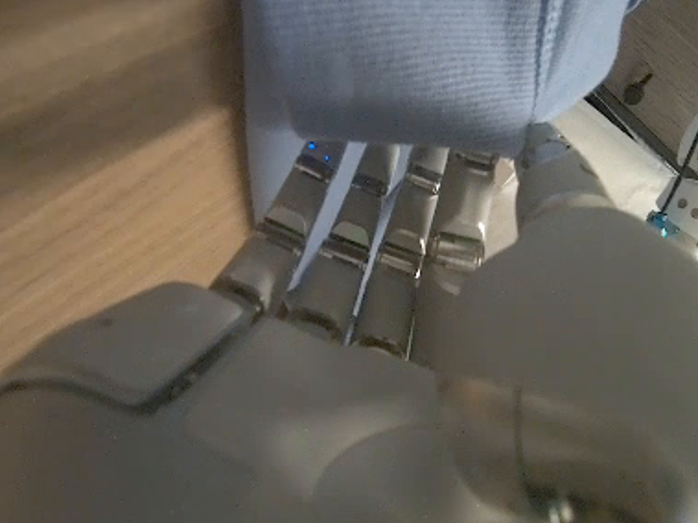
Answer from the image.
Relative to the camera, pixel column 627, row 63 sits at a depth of one hundred sixty-nine centimetres.
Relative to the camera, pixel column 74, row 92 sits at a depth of fifteen centimetres.
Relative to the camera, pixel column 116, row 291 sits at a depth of twenty-five centimetres.
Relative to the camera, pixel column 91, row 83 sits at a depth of fifteen centimetres.
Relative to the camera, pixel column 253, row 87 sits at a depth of nineteen centimetres.
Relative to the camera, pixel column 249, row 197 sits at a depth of twenty-seven centimetres.
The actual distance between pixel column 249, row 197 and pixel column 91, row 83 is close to thirteen centimetres.
